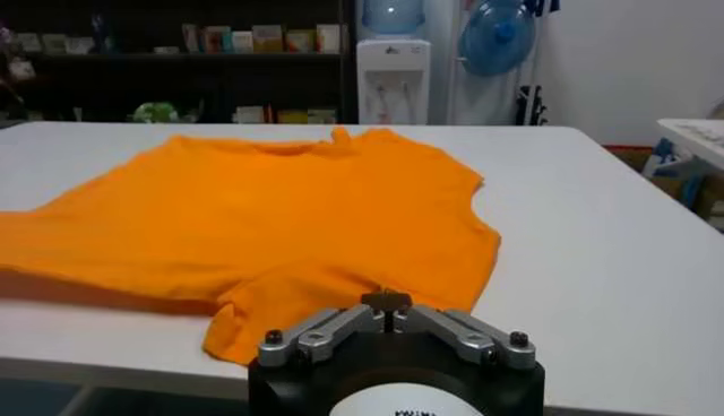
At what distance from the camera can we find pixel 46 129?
0.792 meters

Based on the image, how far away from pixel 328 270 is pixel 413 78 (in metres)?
1.409

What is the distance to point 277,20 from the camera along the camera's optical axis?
1839 mm

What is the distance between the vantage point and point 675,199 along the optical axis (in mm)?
1647

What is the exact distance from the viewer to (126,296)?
315mm

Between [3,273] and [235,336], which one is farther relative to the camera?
[3,273]

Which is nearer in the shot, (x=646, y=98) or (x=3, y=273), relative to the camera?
(x=3, y=273)

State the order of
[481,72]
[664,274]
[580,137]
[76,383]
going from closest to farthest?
[76,383] → [664,274] → [580,137] → [481,72]

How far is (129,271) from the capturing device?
328mm

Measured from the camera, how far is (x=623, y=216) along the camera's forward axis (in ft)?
1.389

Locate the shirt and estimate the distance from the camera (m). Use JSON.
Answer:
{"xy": [261, 216], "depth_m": 0.432}

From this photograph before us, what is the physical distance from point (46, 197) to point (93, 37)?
1792mm

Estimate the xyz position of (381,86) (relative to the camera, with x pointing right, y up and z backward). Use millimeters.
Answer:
(69, 541, -1577)

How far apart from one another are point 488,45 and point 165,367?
152.0 centimetres

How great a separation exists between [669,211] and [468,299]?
0.299 metres

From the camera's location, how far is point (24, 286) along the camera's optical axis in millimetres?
330

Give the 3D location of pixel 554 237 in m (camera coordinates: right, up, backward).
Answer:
(0.200, -0.025, -0.392)

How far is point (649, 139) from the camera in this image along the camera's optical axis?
1952mm
